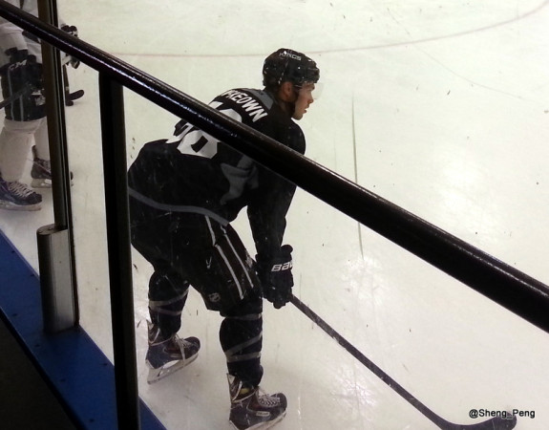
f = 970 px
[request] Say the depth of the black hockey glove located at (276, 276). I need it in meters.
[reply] Approx. 4.18 metres.
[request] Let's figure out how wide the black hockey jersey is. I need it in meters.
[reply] Approx. 0.72 metres.
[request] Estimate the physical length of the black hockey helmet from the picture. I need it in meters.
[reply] Approx. 0.28 metres.
